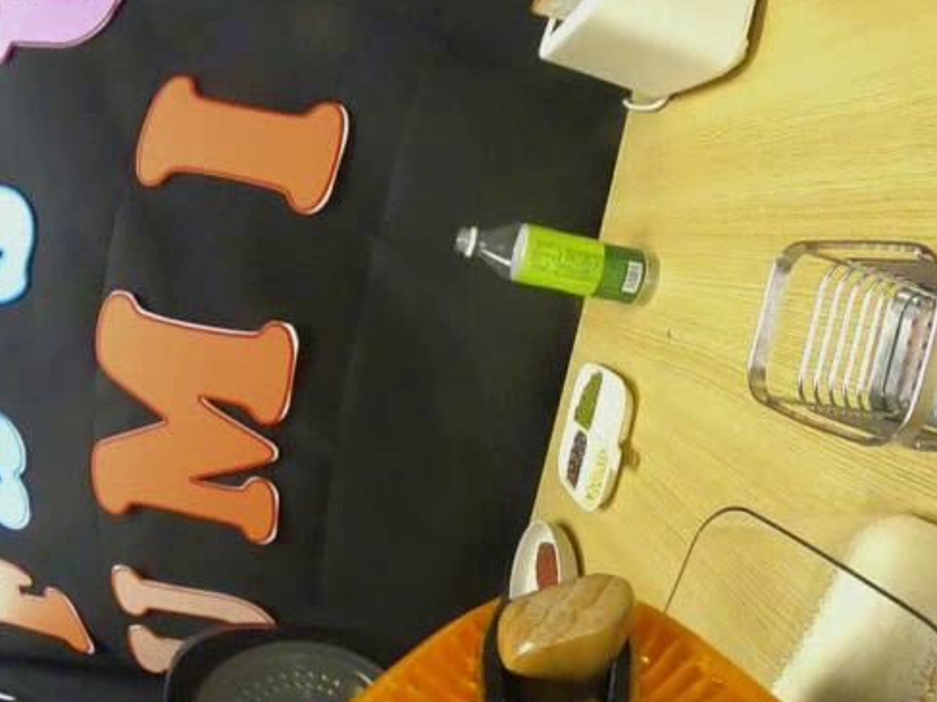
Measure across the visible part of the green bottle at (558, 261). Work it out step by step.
Actual size ≈ 19.1 cm
Opposite edges: (458, 238), (645, 282)
Size in pixels = √((645 − 458)² + (282 − 238)²) = 192 px
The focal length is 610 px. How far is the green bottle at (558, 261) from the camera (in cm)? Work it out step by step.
Distance from the camera = focal length × actual size ÷ size in pixels = 610 × 19.1 ÷ 192 = 60.7 cm
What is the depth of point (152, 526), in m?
0.760
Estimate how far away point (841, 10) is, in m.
0.352
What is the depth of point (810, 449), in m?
0.355
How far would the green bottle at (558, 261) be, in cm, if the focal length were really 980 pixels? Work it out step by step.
Distance from the camera = focal length × actual size ÷ size in pixels = 980 × 19.1 ÷ 192 = 97.5 cm
